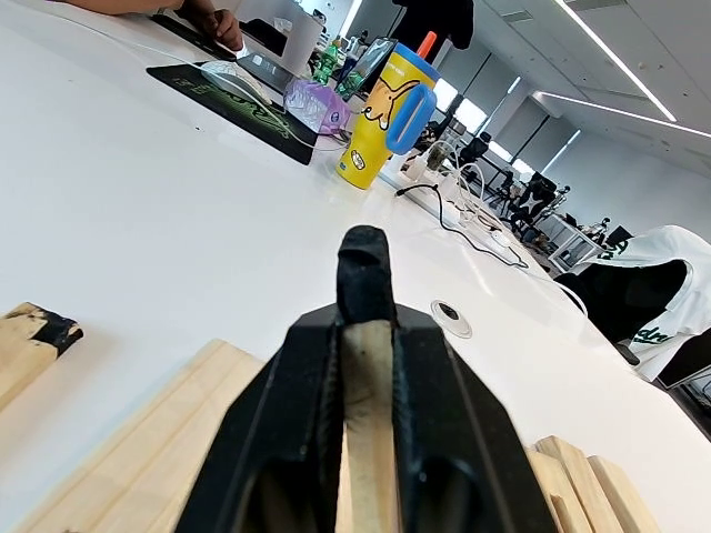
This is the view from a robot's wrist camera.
Input: Looking at this photo, is the spot at x=84, y=277 or the spot at x=256, y=63 farther from where the picture was taken?
Output: The spot at x=256, y=63.
Input: Determine whether the crossbar @ x=366, y=376 is positioned at a distance of less than 0.035 m from the camera.
Output: No.
Input: I need to know: is the spot at x=389, y=429 nearer the camera than the spot at x=172, y=88 is?
Output: Yes.
